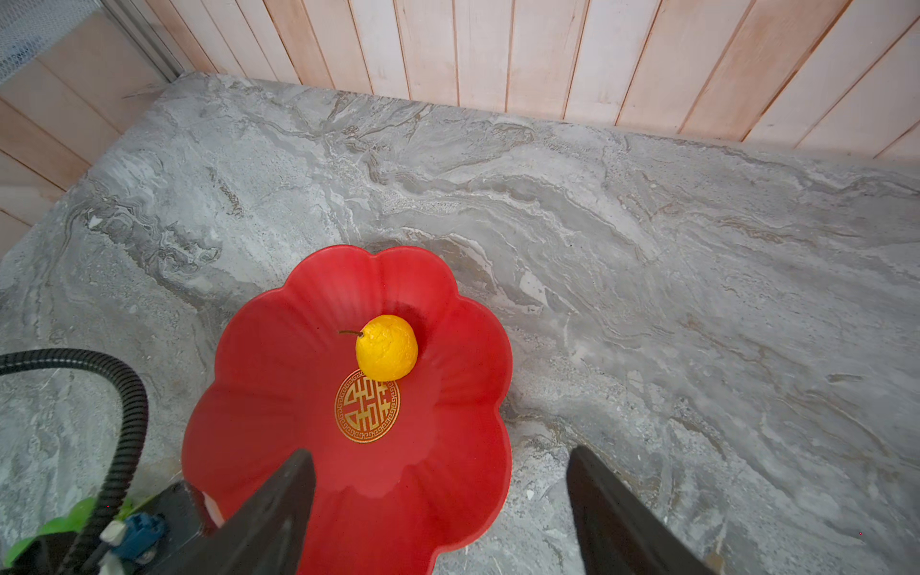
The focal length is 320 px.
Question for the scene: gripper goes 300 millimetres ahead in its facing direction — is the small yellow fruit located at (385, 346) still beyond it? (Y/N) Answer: N
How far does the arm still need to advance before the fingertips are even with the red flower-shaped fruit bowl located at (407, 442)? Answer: 0.121 metres
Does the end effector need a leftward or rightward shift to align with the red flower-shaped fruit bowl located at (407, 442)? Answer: left
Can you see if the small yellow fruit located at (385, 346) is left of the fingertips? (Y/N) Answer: Y
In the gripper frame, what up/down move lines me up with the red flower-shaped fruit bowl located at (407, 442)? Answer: 0.144 metres down
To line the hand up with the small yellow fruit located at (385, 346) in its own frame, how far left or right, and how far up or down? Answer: 0.040 metres left, 0.069 metres down
